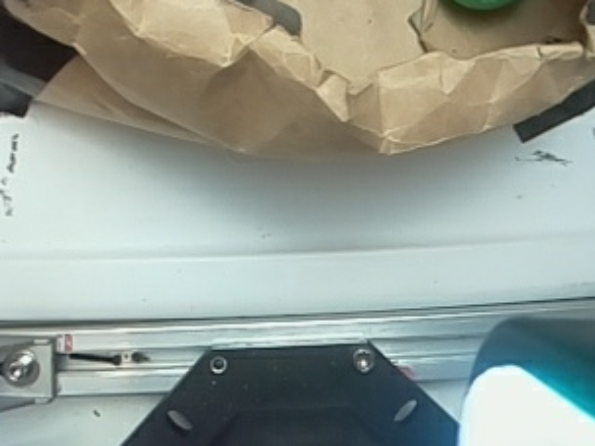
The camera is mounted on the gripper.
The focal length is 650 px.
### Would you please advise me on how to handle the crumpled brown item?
Grip it gently by its edge and lift it slowly, as it looks like thin paper that could crease or tear.

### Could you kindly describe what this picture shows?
A crumpled brown paper container with part of a green object near its top edge rests on a white surface, with a metal rail and a black bracket-like part in front of it.

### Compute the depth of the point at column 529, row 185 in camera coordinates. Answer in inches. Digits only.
12.2

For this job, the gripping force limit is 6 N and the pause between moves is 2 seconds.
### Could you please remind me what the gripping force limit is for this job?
6 N

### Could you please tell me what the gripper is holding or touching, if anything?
The gripper doesn't appear to be holding anything in this view.

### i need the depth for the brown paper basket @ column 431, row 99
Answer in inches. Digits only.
7.7

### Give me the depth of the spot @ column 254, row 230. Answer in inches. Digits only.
11.6

